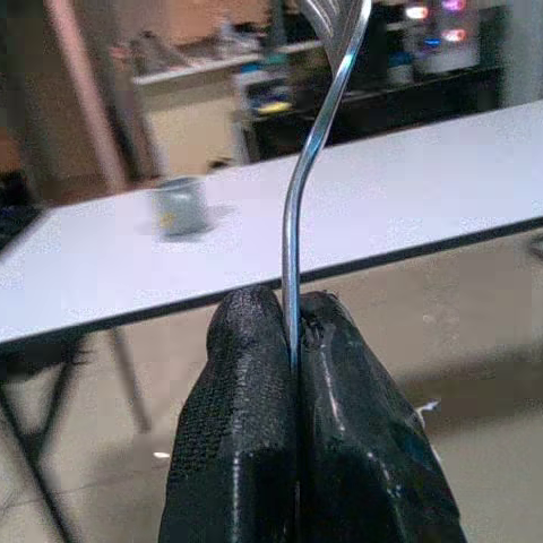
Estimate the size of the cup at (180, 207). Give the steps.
Real span: about 8.7 cm
Edges: (175, 178), (185, 233)
Span in the image = sqrt((185 - 175)^2 + (233 - 178)^2) = 56 px
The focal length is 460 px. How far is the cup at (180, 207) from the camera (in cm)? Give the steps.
Depth = focal length * real span / span in the image = 460 * 8.7 / 56 = 71.5 cm
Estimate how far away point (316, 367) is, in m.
0.070
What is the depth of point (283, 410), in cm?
6.3
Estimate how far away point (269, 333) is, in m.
0.077
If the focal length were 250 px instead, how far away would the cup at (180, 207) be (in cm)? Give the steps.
Depth = focal length * real span / span in the image = 250 * 8.7 / 56 = 38.8 cm
